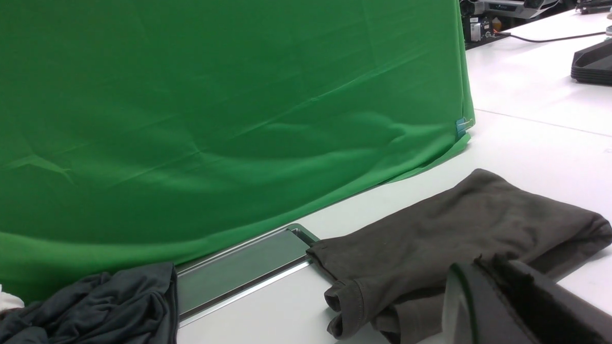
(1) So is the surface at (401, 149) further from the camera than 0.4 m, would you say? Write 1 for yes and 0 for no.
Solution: 1
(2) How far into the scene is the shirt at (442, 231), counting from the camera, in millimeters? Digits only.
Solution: 595
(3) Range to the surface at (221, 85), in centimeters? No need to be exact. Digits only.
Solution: 65
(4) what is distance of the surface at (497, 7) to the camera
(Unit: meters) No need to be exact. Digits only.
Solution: 1.62
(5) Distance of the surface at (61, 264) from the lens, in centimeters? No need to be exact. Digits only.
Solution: 59
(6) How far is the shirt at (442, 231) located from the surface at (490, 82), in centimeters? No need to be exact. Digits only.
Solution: 78
